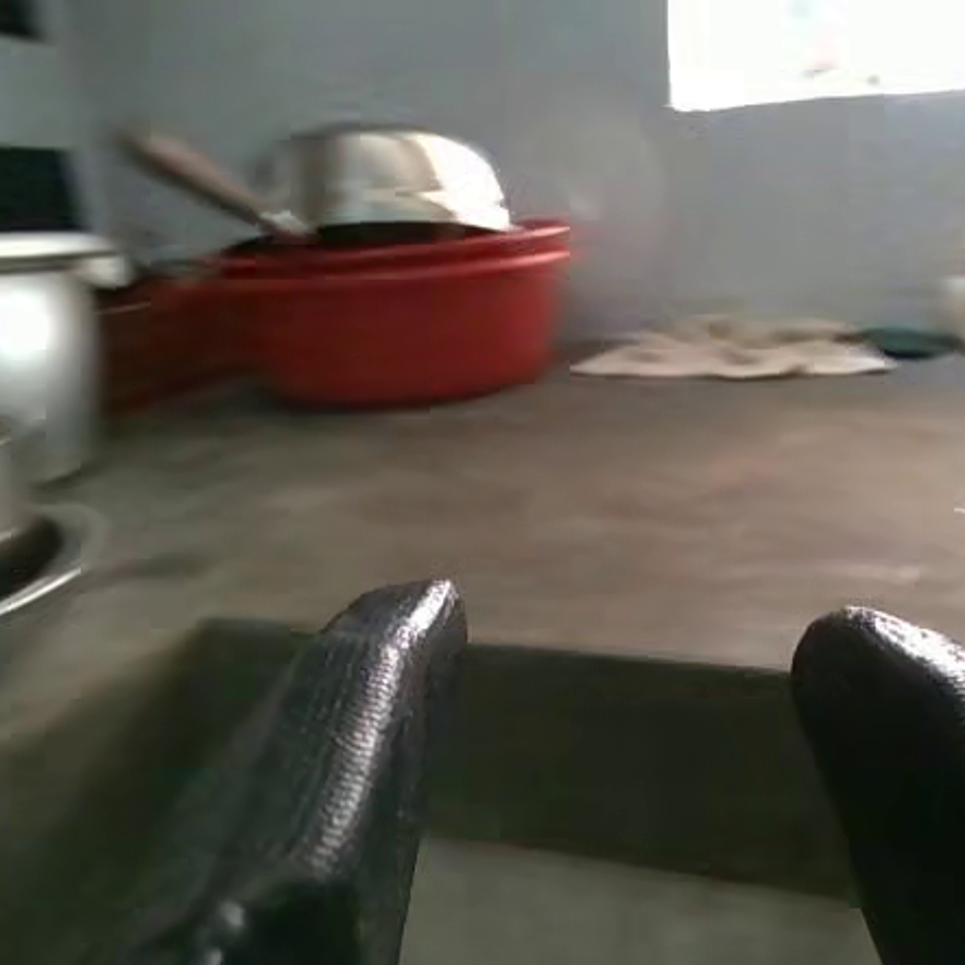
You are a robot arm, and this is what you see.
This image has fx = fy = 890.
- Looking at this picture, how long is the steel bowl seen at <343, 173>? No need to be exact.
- 172 mm
